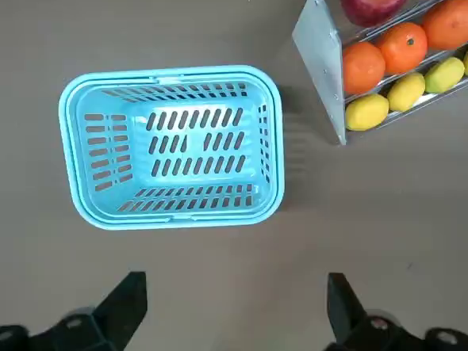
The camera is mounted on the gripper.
Should the arm shift up or down, in the image from its camera, to be aimed at the light blue basket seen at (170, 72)? Use a full sentence.
For the fingers to point right at the light blue basket, the wrist-cam view says move up.
How far do I need to slide sideways to line up with the light blue basket, in millimetres? Use a full sentence.
The off-center distance of the light blue basket from the gripper centerline is 116 mm to the left.
Measured only along the gripper's pointing direction, how far away from the fingertips is the light blue basket, in millimetres? Use a full sentence.
In the gripper's forward direction, the gap from the tips to the light blue basket measures 298 mm.
